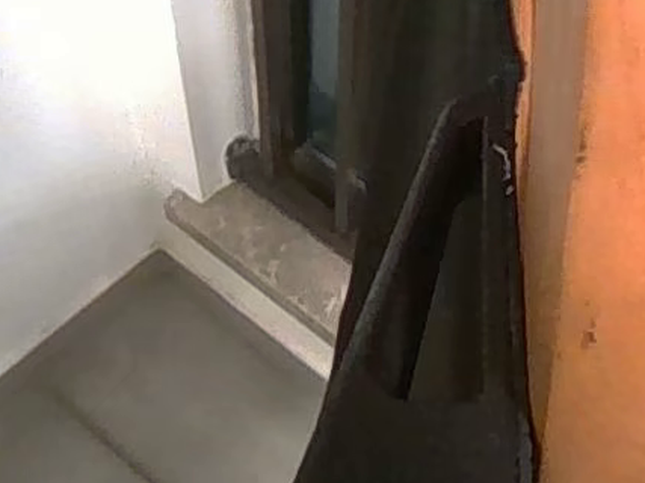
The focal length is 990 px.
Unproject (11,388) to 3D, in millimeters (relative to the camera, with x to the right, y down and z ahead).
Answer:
(-456, 213, 1593)

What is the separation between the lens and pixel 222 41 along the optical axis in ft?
4.12

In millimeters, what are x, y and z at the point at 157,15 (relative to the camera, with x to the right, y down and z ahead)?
(-192, -271, 1195)

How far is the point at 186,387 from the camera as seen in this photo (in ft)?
5.26

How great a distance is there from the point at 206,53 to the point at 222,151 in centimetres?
19.9

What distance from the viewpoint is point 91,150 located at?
132.0cm

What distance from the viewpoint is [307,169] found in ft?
4.63

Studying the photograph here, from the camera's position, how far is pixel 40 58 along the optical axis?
113.4cm

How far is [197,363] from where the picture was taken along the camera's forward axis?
5.325 ft

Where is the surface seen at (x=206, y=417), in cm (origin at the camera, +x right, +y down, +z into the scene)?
(-17.0, 26.0, 157.4)

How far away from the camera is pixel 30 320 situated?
1.54m

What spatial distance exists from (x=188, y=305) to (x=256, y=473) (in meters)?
0.30

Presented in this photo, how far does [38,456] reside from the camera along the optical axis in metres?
1.56

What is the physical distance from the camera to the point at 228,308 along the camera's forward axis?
1.63 metres

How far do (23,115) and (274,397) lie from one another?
613 mm
